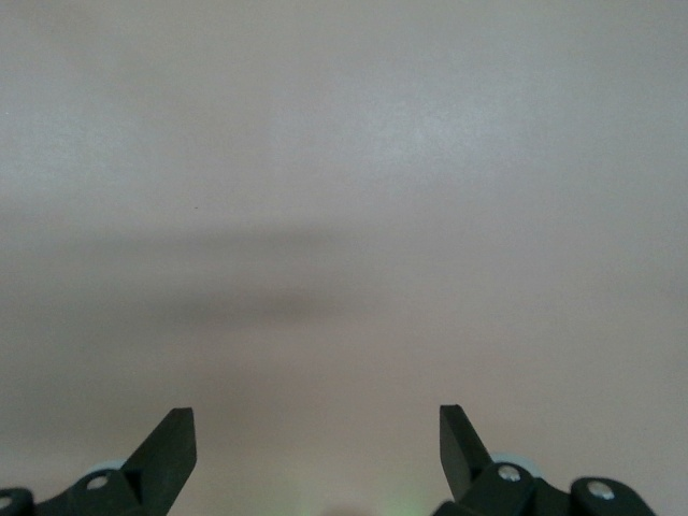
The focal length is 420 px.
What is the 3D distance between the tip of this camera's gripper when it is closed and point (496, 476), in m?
0.078

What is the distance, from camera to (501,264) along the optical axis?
585mm

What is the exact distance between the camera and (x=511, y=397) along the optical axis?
2.043 ft

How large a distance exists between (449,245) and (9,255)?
25.18 inches

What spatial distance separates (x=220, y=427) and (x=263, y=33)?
22.57 inches

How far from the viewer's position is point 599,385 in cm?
61.5

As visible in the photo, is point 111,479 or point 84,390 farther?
point 84,390

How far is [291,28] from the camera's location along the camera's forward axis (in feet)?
1.753

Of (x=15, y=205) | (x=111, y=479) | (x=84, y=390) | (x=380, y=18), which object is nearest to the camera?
(x=111, y=479)

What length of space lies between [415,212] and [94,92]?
0.465 metres

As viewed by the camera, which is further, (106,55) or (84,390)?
(84,390)

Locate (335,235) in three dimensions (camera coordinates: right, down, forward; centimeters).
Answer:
(-1.5, -3.3, 58.5)

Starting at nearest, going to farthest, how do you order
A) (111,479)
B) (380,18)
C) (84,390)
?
(111,479)
(380,18)
(84,390)

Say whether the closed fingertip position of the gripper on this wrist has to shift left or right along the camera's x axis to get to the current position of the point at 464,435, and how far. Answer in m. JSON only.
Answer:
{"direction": "right", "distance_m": 0.046}

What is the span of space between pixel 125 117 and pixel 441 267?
0.482m

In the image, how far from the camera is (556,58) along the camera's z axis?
0.531 meters

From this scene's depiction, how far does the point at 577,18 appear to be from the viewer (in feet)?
1.710

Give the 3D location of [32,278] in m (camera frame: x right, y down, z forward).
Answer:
(-0.465, 0.029, 0.610)

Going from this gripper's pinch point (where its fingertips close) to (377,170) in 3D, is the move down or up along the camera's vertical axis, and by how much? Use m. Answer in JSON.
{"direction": "up", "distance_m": 0.181}

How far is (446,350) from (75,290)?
55.6 centimetres

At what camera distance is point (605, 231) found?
571mm

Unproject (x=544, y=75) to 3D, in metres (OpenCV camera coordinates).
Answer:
(0.257, -0.239, 0.536)

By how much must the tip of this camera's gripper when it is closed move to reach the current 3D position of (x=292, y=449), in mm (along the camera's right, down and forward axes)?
(-74, 239, 486)

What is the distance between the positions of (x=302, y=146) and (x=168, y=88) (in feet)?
0.640

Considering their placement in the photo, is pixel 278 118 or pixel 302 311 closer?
pixel 278 118

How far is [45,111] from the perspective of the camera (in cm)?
56.3

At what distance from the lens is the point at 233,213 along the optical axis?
1.913 feet
